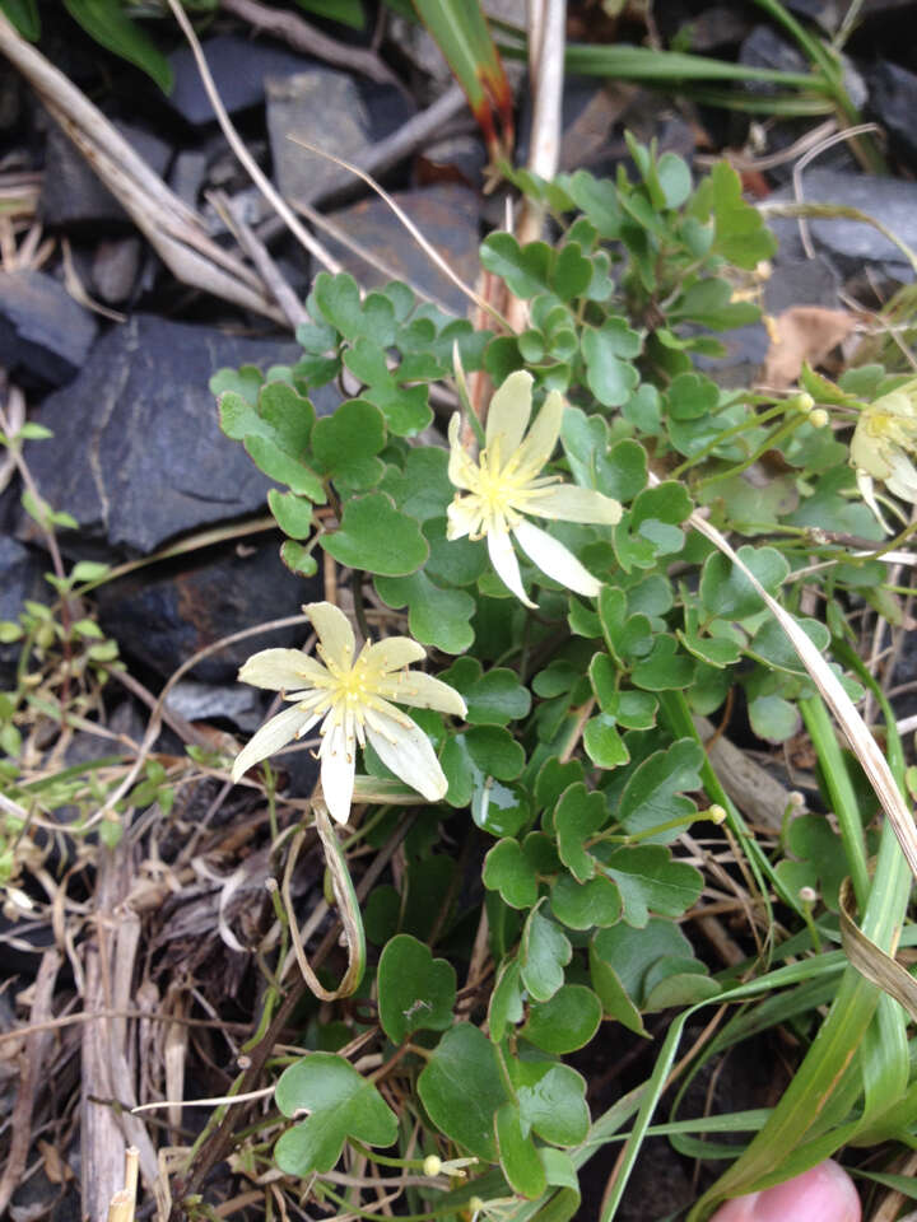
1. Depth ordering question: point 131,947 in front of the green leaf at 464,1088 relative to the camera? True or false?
False.
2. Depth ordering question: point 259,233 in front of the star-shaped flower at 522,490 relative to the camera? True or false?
False.
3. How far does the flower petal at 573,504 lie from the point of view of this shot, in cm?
18.7cm.
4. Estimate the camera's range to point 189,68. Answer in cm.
27.4cm.
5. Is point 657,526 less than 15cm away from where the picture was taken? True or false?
False.
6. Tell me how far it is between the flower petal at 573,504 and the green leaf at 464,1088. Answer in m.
0.075m.
